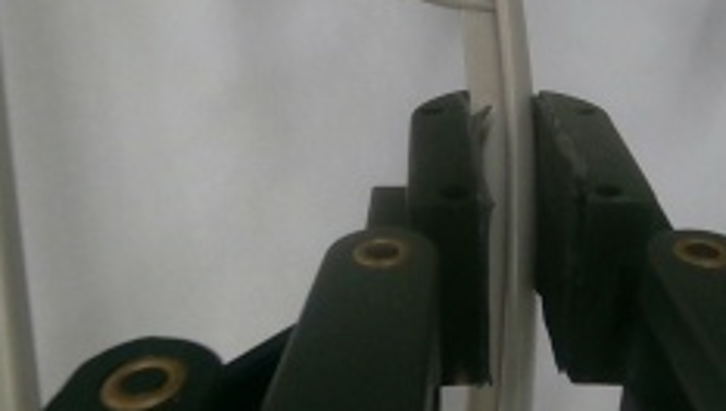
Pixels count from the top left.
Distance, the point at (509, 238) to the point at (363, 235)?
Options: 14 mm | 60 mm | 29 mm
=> 29 mm
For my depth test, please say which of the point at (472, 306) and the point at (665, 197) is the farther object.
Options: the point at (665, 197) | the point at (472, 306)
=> the point at (665, 197)
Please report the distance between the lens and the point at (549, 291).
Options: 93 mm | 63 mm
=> 93 mm
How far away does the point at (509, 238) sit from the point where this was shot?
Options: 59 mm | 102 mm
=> 102 mm
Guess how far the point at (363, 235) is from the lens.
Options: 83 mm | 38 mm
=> 83 mm
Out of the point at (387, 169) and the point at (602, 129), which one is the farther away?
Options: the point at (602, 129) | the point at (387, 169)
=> the point at (387, 169)
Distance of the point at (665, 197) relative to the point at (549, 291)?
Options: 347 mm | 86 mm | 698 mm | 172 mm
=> 86 mm
